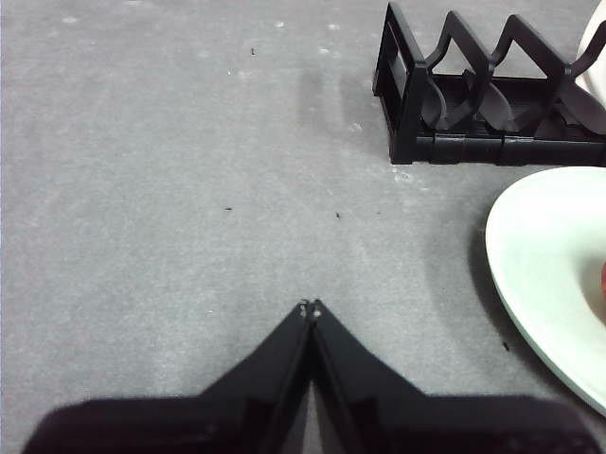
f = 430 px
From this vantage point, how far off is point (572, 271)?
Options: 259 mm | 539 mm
259 mm
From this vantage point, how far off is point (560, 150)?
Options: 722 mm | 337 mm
337 mm
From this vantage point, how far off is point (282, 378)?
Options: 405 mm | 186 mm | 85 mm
85 mm
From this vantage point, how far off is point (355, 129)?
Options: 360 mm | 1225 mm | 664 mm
360 mm
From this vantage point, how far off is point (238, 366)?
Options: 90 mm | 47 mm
90 mm
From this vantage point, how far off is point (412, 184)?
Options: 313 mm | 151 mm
313 mm
